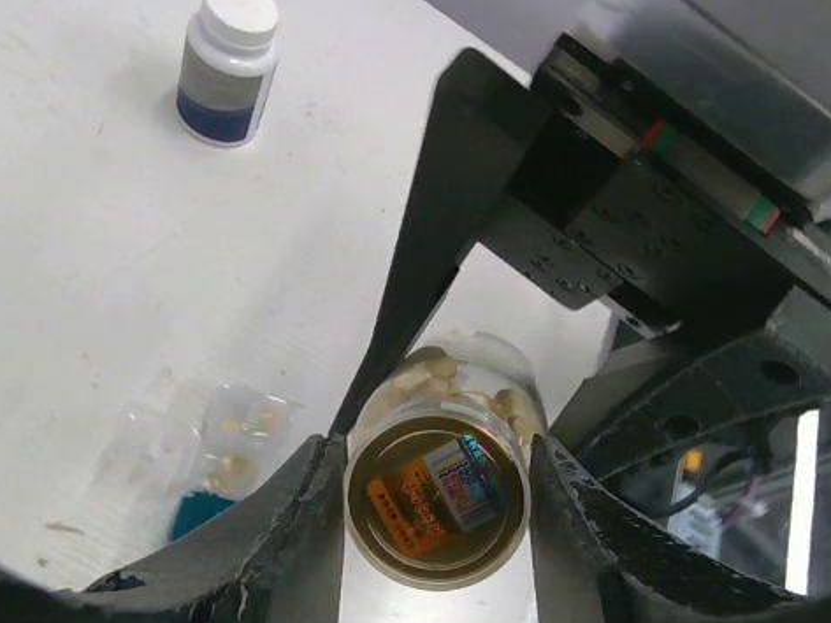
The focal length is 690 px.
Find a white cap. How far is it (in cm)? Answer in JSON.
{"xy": [239, 11], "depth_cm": 35.9}
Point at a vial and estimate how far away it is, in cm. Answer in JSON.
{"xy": [227, 71], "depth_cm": 37.2}
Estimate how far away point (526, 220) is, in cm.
18.5
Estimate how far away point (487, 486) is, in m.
0.14
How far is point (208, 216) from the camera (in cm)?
40.1
